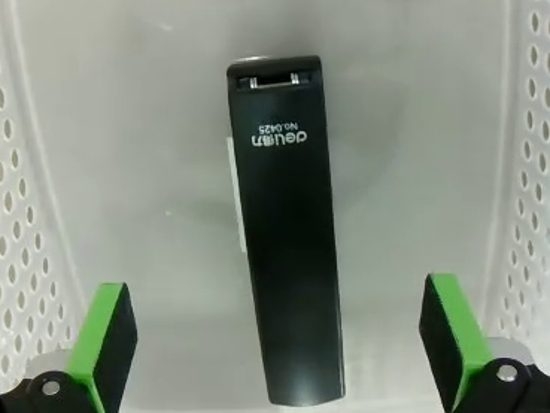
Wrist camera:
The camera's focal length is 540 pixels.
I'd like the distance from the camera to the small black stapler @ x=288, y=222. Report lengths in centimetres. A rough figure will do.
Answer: 16 centimetres
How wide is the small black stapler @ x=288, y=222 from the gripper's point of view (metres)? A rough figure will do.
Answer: 0.03 metres
